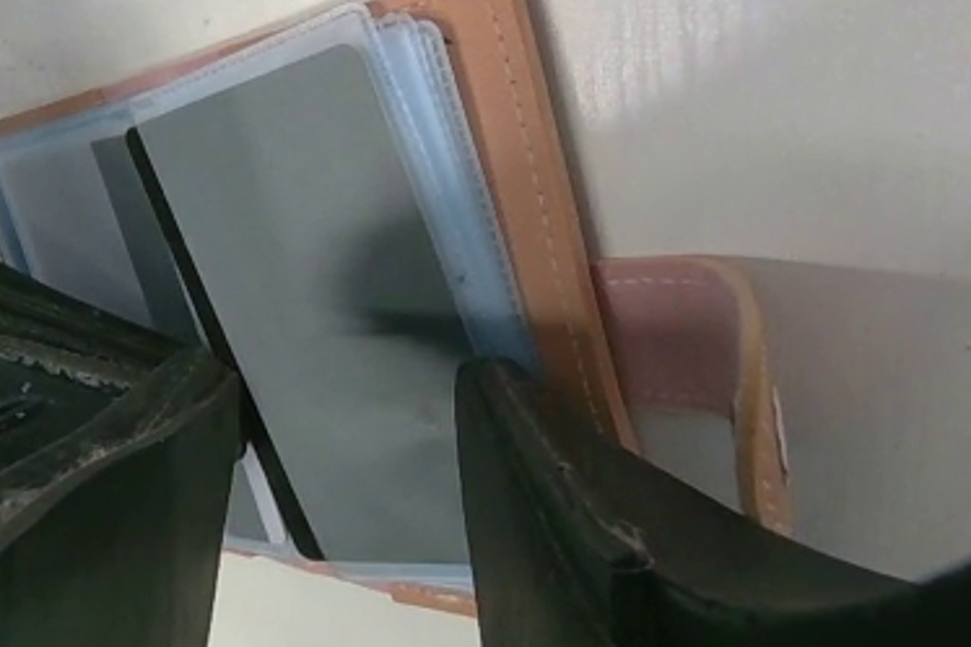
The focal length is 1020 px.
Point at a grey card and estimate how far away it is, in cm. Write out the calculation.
Location: (281, 172)
Endpoints: (247, 84), (432, 561)
Size in the image = √((432 − 247)² + (561 − 84)²) = 512 px
Physical size ≈ 8.4 cm
Distance = focal length × physical size / size in the image = 1020 × 8.4 / 512 = 16.7 cm
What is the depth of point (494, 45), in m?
0.134
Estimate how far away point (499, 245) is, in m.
0.140
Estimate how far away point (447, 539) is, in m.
0.167
